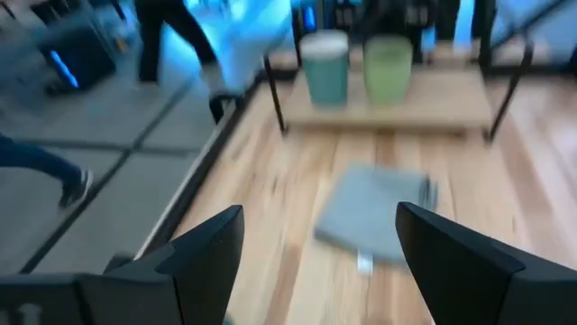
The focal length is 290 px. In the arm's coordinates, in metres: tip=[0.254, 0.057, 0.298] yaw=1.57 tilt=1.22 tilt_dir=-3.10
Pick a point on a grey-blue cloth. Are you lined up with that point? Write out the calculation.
Grey-blue cloth: pixel (355, 225)
Spot straight below the gripper: below the picture
Gap right in the picture ~ 0.050 m
Gap up in the picture ~ 0.208 m
Picture right, in the arm's axes = (cos(yaw), sin(yaw)) = (cos(1.57), sin(1.57)) = (0.001, 1.000)
Picture up, in the arm's axes = (-sin(yaw), cos(yaw)) = (-1.000, 0.001)
Move = gap right * picture right + gap up * picture up = 0.050 * (0.001, 1.000) + 0.208 * (-1.000, 0.001) = (-0.208, 0.050) m
New position = tip + move = (0.254, 0.057) + (-0.208, 0.050) = (0.046, 0.107) m
Length of the move = sqrt((-0.208)**2 + 0.050**2) = 0.214 m
Lined up (within 0.02 m)? 0.214 >= 0.02, so no
